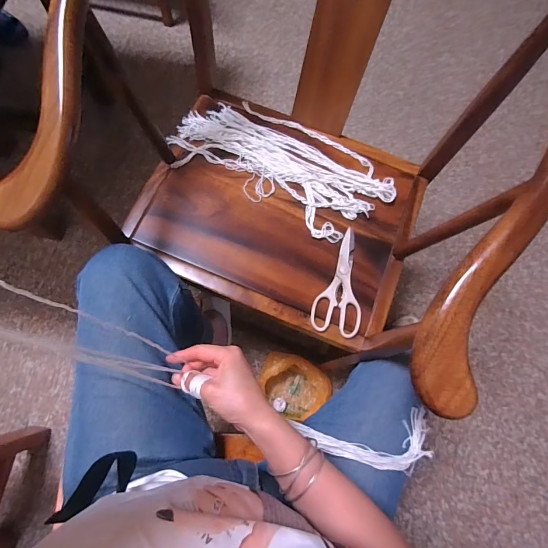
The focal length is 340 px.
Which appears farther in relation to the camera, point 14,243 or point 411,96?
point 411,96

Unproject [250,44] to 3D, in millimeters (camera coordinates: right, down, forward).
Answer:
(-96, -935, 1410)

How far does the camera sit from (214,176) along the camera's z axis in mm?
689

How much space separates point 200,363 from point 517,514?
40.80 inches

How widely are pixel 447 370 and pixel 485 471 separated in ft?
2.693

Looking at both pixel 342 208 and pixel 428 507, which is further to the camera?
pixel 428 507

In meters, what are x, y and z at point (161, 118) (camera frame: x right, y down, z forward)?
(-0.480, -0.662, 1.454)

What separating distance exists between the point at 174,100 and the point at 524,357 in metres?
1.580

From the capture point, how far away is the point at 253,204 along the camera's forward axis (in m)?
0.675

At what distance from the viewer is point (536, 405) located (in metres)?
1.014

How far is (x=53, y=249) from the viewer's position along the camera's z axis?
3.603ft

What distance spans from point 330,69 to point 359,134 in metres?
0.709

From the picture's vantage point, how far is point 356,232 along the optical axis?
2.163ft

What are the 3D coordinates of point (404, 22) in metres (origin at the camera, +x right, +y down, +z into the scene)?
(0.534, -1.031, 1.437)

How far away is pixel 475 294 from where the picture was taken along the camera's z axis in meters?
0.376

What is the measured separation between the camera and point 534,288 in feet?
3.662

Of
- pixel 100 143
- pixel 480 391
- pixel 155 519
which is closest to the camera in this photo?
pixel 155 519

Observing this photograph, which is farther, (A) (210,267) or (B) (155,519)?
(A) (210,267)

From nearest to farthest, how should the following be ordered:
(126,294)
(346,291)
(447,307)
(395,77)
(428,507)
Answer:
(447,307)
(126,294)
(346,291)
(428,507)
(395,77)

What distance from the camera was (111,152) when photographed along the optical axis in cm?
117.7

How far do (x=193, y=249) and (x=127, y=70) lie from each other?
42.58 inches

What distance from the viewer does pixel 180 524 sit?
8.18 inches

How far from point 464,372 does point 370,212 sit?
1.272 feet
